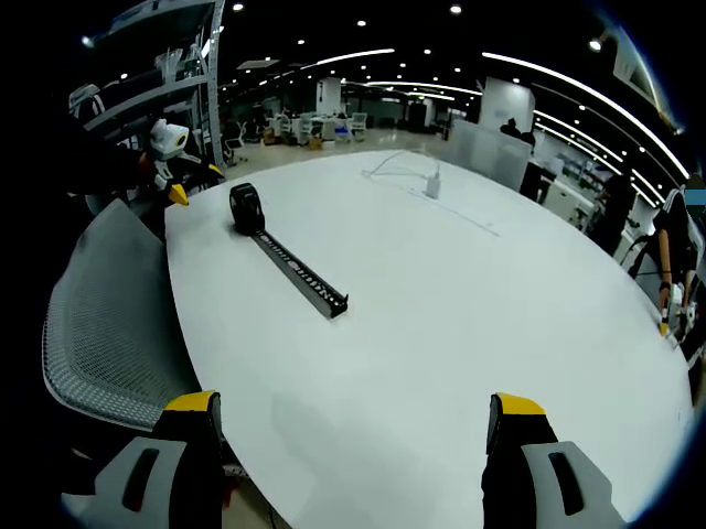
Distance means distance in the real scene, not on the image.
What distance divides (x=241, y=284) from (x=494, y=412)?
0.30 metres

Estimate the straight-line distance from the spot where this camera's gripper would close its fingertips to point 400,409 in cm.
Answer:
8.9

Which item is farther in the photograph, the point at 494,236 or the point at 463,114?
the point at 463,114

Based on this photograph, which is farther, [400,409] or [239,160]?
[239,160]

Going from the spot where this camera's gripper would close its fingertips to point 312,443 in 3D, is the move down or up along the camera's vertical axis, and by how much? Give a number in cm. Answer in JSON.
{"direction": "down", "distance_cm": 7.3}

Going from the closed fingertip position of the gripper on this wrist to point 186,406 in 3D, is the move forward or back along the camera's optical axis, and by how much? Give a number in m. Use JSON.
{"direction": "back", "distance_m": 0.049}

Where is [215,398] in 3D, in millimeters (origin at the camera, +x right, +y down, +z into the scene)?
(-72, 60, 94)

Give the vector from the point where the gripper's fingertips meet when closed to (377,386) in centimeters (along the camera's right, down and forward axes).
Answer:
(1.7, 3.6, 7.7)

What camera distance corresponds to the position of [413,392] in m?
0.20

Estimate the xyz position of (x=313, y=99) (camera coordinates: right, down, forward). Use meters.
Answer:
(-0.943, -4.147, 4.072)

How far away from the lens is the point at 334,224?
15.73 inches

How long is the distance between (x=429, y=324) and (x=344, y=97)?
5.76 m

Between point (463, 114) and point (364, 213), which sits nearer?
point (364, 213)

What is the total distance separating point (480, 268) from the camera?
1.096 ft

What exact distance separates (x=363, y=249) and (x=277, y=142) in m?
4.90

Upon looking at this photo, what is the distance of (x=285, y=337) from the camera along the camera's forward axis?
0.771ft

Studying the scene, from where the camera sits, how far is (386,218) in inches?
16.65

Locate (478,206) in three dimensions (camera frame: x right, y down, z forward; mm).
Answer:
(311, -191, 513)

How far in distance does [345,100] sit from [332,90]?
15.86 inches

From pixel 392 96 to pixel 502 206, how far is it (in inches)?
214.52

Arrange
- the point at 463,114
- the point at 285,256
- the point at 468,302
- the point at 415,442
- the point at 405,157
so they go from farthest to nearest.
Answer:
1. the point at 463,114
2. the point at 405,157
3. the point at 285,256
4. the point at 468,302
5. the point at 415,442

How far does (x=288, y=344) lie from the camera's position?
23.0cm

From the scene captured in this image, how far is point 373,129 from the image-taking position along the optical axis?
448.7 centimetres

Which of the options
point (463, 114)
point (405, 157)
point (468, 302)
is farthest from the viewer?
point (463, 114)

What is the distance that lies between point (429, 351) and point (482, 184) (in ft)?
2.27

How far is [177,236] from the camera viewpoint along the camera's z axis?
14.93 inches

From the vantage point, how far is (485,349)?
231 millimetres
